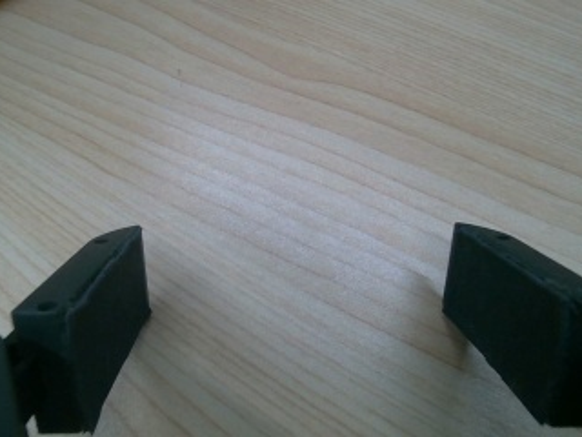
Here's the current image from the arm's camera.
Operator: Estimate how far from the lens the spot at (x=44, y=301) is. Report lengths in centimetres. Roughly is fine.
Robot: Around 6 cm.
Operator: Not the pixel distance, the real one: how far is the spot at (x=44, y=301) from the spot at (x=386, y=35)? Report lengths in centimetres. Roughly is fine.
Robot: That's roughly 15 cm.
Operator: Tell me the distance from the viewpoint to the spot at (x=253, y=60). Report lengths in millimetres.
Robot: Depth: 151 mm.
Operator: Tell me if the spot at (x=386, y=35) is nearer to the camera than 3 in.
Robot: No
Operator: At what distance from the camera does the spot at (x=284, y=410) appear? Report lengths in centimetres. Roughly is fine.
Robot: Approximately 9 cm.
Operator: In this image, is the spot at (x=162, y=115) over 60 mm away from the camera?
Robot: Yes
